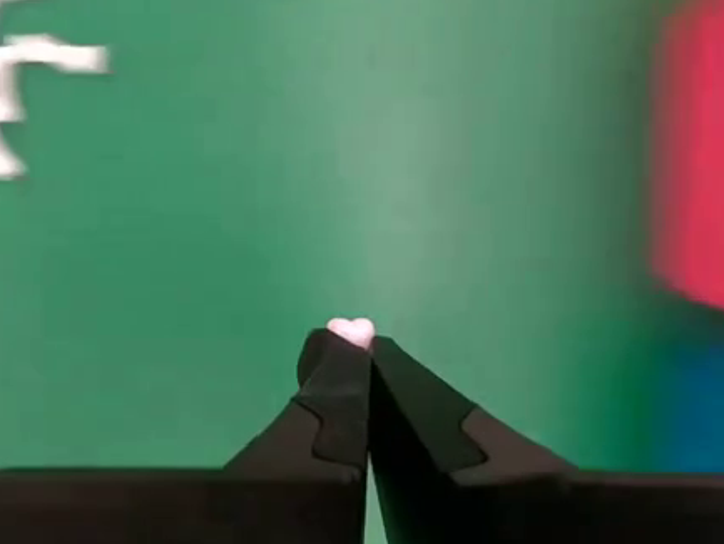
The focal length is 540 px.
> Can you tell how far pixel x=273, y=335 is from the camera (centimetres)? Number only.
19.9
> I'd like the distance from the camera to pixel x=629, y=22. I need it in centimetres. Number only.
21.6
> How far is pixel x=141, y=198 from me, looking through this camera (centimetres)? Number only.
18.9
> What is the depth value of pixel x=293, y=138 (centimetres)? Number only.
19.7
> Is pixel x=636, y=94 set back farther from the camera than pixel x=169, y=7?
yep
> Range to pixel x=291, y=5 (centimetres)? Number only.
19.5
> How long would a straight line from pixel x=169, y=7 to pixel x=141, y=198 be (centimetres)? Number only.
6.9
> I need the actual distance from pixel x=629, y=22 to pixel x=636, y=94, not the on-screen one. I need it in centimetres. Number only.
2.8
